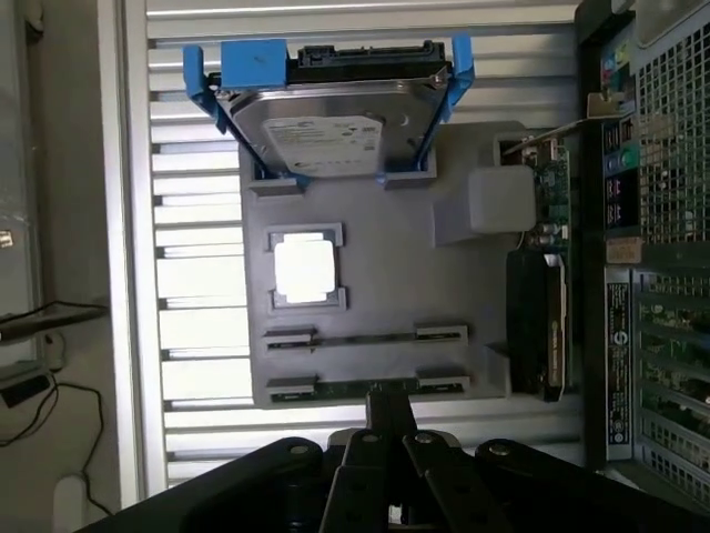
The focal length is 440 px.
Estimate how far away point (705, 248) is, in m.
0.224
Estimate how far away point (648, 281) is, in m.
0.300
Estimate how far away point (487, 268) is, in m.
0.325
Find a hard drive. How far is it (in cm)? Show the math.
Location: (327, 127)
Endpoints: (205, 110), (452, 106)
Size in the image = √((452 - 205)² + (110 - 106)²) = 247 px
True size ≈ 11.1 cm
Depth = focal length · true size / size in the image = 440 · 11.1 / 247 = 19.8 cm
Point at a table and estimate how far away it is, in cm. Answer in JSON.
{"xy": [201, 334], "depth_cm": 33.7}
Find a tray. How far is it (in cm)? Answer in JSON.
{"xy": [388, 279], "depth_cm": 32.7}
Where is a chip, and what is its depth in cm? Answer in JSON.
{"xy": [305, 270], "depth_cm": 31.4}
